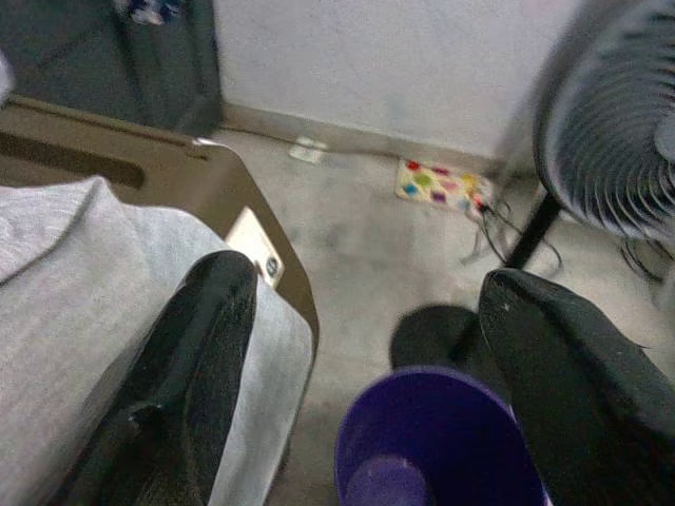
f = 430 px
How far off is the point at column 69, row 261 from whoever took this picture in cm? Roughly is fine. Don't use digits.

Fourteen centimetres.

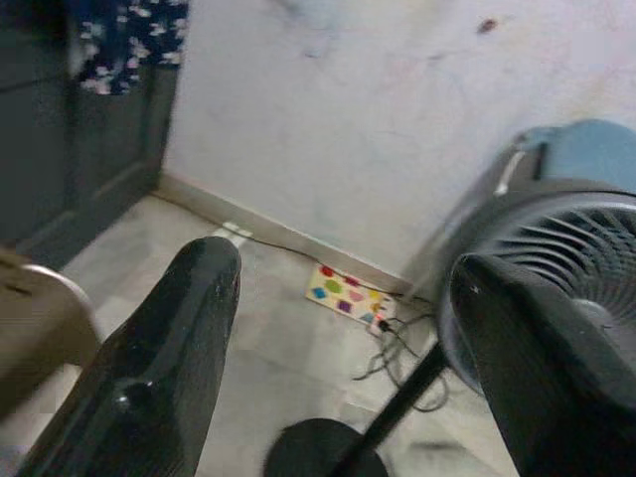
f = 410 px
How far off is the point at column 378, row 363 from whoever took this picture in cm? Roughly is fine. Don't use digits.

One hundred six centimetres.

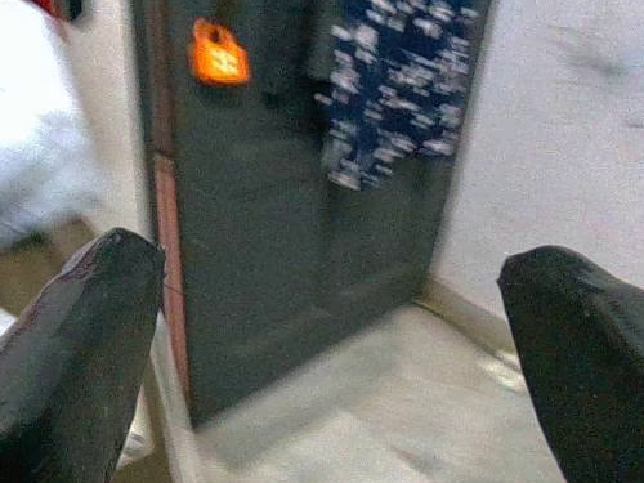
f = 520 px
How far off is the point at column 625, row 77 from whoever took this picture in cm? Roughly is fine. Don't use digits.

Ninety-four centimetres.

